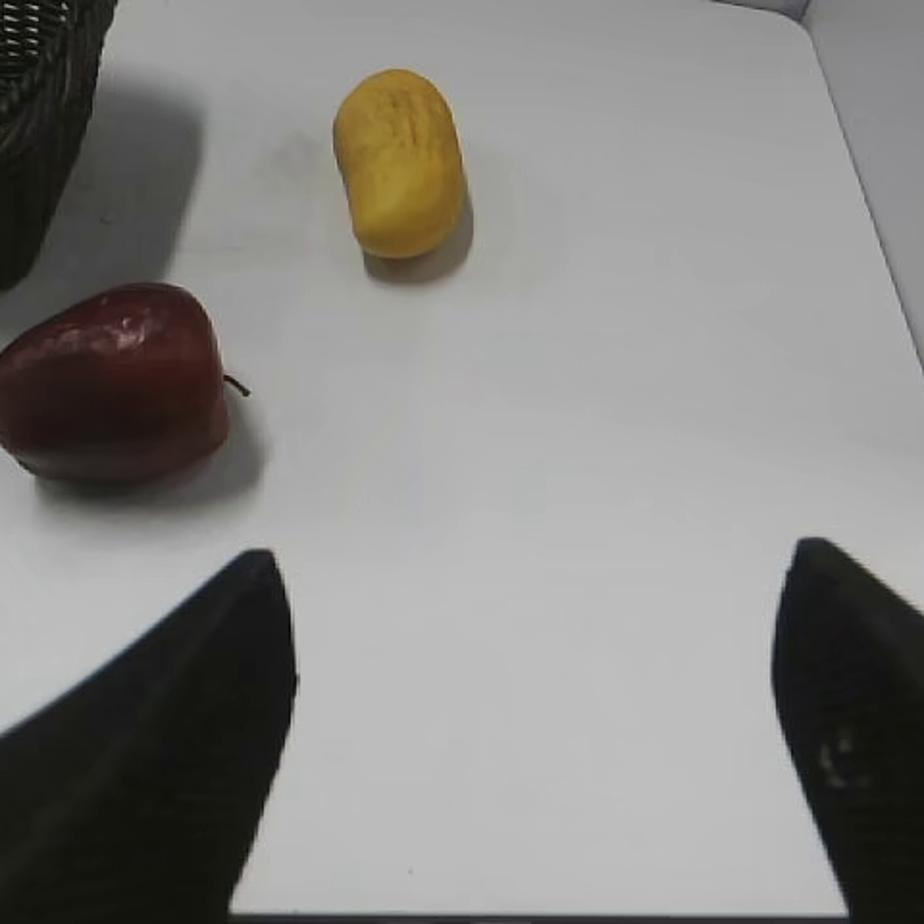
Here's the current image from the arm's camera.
Lateral offset direction of the orange-yellow mango relative to the TCP: left or right?
Left.
If the hand keeps moving straight where it points, how far until the fingertips are level with the orange-yellow mango?
I'd say 39.0 cm.
how much further forward from fingertips to the red apple
22.9 cm along the approach axis.
Give the lateral move that would center the gripper on the red apple.
My estimate is 15.5 cm left.
